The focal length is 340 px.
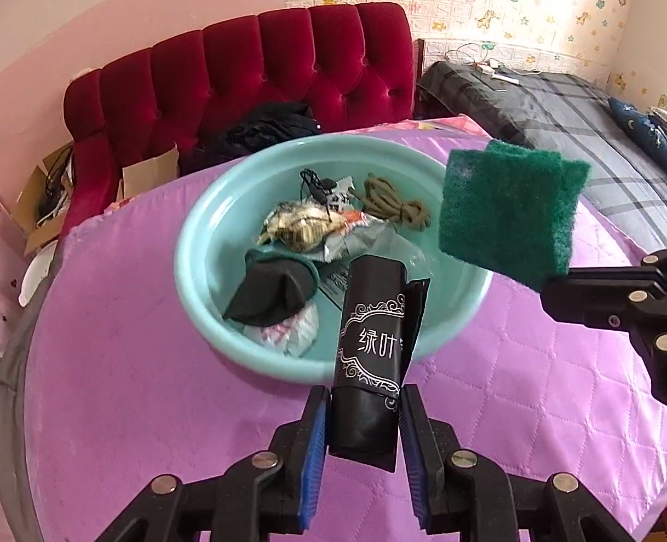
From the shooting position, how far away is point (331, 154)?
355 millimetres

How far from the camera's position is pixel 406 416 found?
9.5 centimetres

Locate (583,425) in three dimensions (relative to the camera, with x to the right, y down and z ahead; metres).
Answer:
(0.238, 0.141, 0.230)

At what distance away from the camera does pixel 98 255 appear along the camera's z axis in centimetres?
38.3

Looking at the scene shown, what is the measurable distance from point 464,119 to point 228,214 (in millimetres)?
506

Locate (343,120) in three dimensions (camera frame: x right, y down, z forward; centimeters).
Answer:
(2.7, -54.0, 111.9)

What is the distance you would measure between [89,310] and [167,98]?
2.794 ft

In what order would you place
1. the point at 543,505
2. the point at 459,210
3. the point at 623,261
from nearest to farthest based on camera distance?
the point at 543,505, the point at 459,210, the point at 623,261

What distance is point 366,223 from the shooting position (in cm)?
31.1

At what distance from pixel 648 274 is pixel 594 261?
13.13 inches

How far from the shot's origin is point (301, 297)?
0.23m

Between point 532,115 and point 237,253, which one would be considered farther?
point 532,115

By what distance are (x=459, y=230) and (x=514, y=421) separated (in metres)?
0.20

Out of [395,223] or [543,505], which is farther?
[395,223]

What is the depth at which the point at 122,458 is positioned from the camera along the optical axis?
24.0 cm

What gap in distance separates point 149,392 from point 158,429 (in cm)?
3.9

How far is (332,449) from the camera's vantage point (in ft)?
0.33

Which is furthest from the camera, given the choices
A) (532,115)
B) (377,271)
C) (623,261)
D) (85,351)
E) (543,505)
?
(532,115)

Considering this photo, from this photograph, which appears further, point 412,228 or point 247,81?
point 247,81

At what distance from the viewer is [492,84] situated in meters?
1.08

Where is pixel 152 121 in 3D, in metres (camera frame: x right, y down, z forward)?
(-0.591, -0.499, 0.906)

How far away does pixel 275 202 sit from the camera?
0.36m
